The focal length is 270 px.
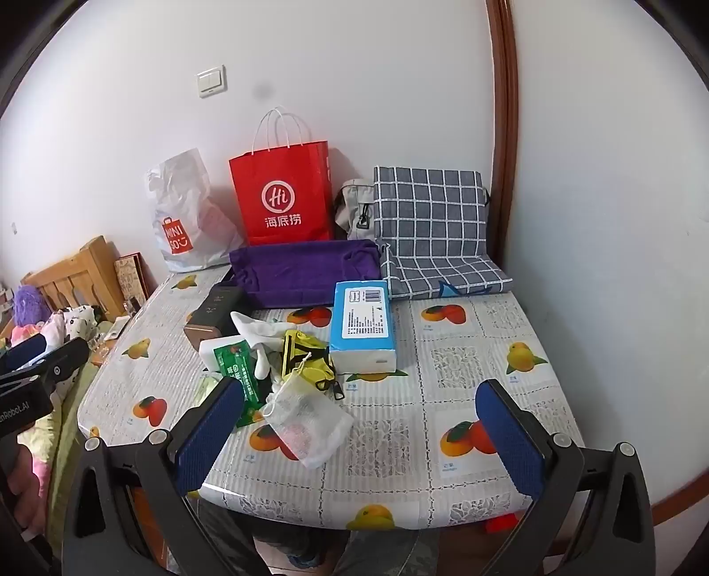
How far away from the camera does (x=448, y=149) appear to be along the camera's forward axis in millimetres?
652

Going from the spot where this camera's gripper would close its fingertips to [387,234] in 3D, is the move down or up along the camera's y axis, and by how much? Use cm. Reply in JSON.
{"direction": "up", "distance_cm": 18.4}

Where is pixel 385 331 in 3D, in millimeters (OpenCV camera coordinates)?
(35, 43, 380)

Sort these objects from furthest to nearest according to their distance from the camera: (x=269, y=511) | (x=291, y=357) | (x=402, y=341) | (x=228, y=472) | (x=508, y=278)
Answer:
(x=508, y=278), (x=402, y=341), (x=291, y=357), (x=228, y=472), (x=269, y=511)

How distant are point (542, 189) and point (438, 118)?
0.333m

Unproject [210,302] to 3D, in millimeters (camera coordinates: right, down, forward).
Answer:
(-274, 3, 447)

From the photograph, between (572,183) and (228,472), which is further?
(572,183)

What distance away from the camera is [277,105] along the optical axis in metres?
0.568

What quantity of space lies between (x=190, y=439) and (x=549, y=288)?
2.309ft

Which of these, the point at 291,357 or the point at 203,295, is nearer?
the point at 291,357

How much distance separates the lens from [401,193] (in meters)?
0.571

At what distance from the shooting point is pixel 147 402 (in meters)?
0.339

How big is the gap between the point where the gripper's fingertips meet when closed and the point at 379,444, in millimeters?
226

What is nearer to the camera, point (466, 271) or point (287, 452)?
point (287, 452)

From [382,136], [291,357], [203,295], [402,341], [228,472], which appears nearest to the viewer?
[228,472]

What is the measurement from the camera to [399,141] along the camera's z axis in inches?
25.35

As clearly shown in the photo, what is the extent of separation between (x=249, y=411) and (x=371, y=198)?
20.60 inches

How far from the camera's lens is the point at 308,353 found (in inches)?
15.97

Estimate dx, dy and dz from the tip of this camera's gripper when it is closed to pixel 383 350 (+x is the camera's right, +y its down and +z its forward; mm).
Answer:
(31, 30, 231)

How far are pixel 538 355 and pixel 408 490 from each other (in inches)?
12.09

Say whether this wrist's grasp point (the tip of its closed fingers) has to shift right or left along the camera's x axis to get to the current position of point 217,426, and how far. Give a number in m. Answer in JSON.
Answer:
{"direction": "left", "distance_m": 0.052}

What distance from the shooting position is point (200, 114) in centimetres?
54.8

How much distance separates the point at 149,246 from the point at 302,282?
2.363 ft

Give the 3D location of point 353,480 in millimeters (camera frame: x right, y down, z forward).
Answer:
(-8, 209, 270)

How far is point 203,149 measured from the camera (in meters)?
0.618

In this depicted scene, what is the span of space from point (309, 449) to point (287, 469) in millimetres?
39

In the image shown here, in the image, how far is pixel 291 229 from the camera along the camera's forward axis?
0.667 meters
